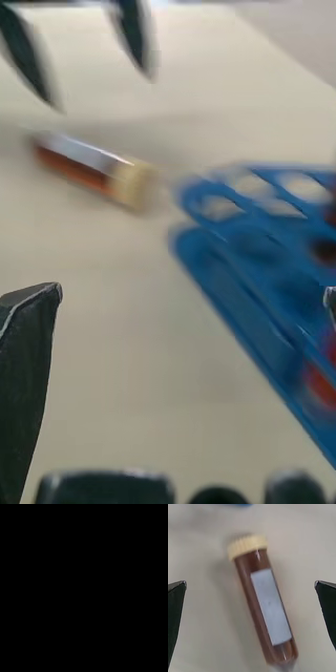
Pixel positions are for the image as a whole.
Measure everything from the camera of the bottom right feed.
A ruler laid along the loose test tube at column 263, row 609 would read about eleven centimetres.
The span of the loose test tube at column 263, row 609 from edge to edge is three centimetres.
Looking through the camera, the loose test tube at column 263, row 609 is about fifteen centimetres away.
